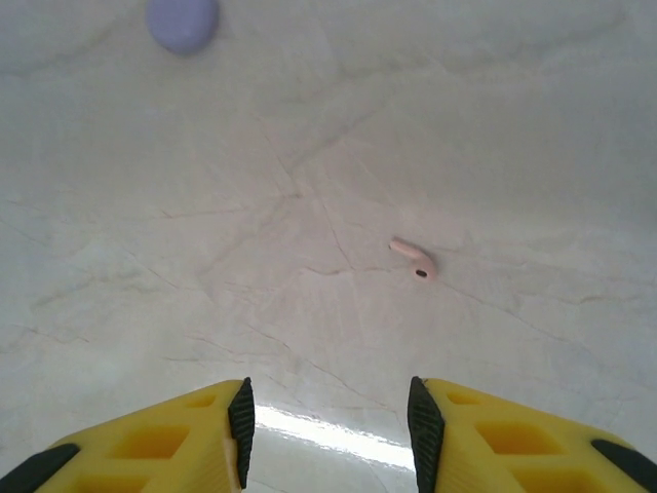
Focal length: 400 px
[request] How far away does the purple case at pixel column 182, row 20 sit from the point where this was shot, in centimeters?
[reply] about 26.6cm
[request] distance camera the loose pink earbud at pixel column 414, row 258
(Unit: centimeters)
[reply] about 23.7cm
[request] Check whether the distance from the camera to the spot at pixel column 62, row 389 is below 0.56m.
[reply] yes
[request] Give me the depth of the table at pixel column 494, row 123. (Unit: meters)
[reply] about 0.228m
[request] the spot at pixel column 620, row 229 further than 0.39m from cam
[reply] no
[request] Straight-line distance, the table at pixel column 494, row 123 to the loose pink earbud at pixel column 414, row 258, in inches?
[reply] about 3.5in
